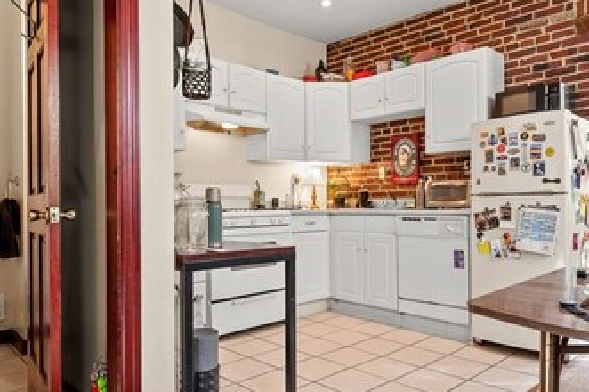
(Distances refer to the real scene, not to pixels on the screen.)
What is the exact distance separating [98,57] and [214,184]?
220cm

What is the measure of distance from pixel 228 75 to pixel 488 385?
2878mm

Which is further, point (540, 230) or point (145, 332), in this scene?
point (540, 230)

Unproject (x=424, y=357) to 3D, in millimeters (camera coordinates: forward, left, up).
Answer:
(2932, -838, -1025)

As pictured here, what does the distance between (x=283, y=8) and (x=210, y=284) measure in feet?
7.98

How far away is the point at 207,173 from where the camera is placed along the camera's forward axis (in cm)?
416

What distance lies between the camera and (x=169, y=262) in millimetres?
1854

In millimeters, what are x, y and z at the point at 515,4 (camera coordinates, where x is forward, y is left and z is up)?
(3519, -1717, 1475)

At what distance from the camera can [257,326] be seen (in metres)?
3.65

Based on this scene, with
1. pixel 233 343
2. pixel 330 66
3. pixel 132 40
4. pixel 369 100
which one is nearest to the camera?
pixel 132 40

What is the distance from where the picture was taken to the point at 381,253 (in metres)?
3.75

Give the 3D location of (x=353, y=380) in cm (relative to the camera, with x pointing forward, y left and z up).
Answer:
(259, -34, -102)

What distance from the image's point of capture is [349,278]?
4.00 metres

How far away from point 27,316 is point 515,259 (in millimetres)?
2742

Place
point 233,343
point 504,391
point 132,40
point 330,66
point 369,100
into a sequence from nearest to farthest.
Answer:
1. point 132,40
2. point 504,391
3. point 233,343
4. point 369,100
5. point 330,66

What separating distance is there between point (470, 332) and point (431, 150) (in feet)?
4.72

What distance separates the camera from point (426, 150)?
3842 millimetres

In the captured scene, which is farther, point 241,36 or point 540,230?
point 241,36

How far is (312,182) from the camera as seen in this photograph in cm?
484

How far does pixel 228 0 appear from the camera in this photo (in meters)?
4.08

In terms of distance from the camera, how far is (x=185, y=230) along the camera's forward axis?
2.13 metres

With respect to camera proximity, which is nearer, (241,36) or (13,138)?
(13,138)

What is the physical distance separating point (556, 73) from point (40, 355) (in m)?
3.55
